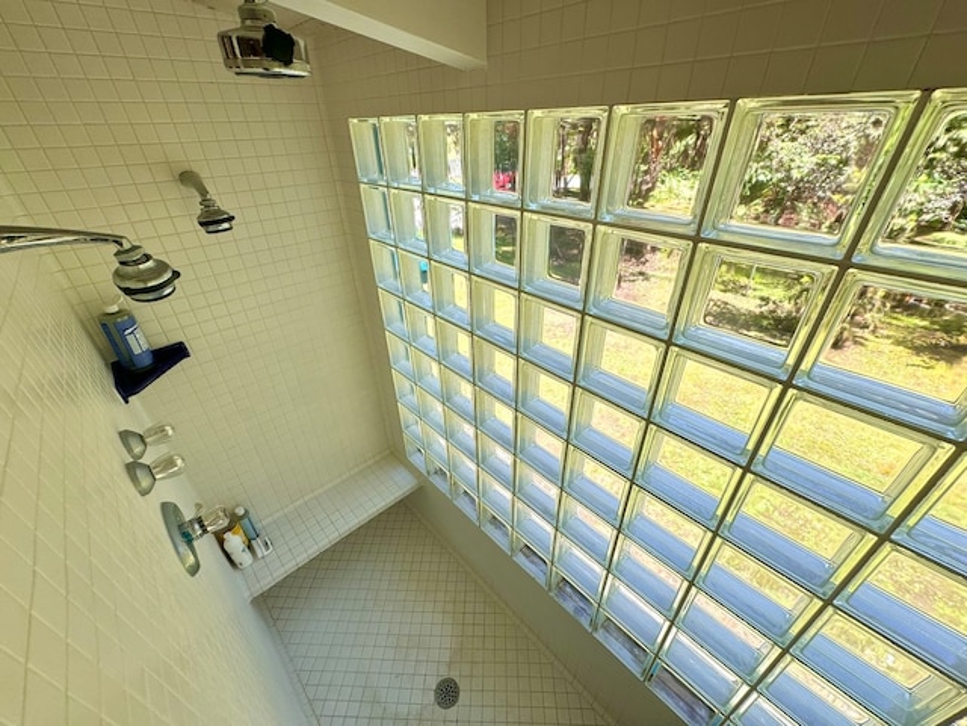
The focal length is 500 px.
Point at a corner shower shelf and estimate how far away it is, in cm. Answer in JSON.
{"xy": [148, 374], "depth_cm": 108.3}
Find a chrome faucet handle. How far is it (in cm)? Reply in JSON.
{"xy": [153, 472], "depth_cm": 91.2}
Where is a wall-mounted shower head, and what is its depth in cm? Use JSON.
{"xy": [207, 206], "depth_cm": 103.0}
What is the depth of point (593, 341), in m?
0.852
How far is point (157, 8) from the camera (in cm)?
94.4
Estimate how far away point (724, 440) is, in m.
0.752
